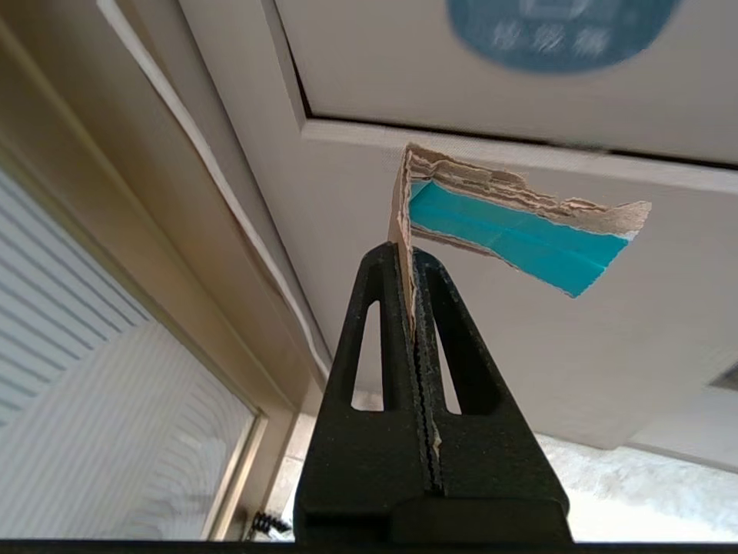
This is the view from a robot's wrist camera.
So how far away from us is the spot at x=590, y=65 in this picture, in cm? Leave out the unit. 25.4
The spot at x=91, y=367 — depth, in cm? Leave out the unit. 38.7
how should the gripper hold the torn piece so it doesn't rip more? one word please gently
What's the camera's distance to the torn cardboard scrap at x=519, y=227, in cm? Leave out the unit. 11.5
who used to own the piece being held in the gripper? the photo can't tell you who owned it.
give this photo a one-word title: gripped
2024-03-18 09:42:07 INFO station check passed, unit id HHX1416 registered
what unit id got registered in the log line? it's HHX1416
